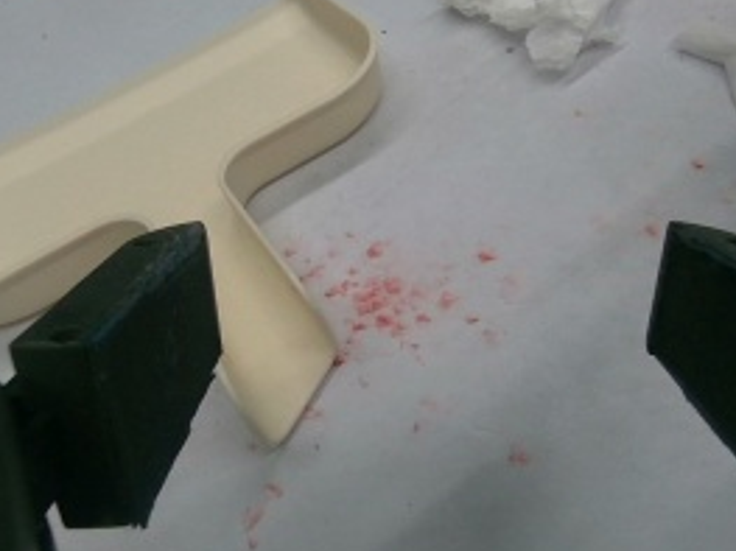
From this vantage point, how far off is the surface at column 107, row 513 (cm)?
7.9 cm.
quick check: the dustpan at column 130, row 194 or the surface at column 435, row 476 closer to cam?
The surface at column 435, row 476.
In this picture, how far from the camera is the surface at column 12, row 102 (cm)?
27.5 cm.
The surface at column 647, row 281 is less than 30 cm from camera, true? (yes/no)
Yes.
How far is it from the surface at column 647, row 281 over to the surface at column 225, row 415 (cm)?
11.5 cm.
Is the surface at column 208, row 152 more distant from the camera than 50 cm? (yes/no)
No.
